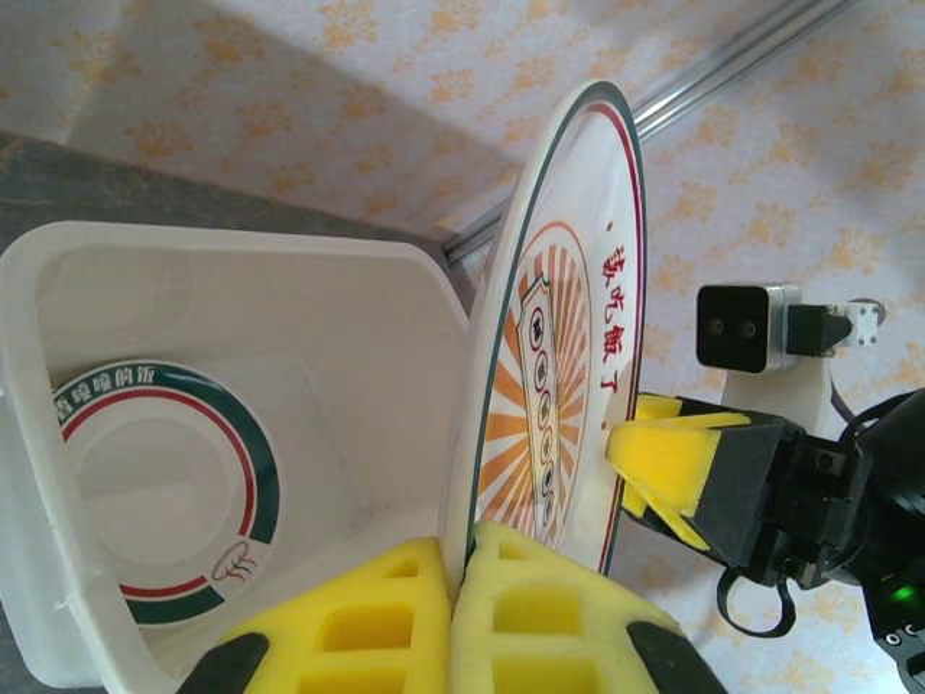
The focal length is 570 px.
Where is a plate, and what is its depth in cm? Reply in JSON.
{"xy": [178, 477], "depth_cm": 40.8}
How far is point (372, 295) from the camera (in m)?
0.490
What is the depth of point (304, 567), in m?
0.472
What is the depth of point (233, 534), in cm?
41.6
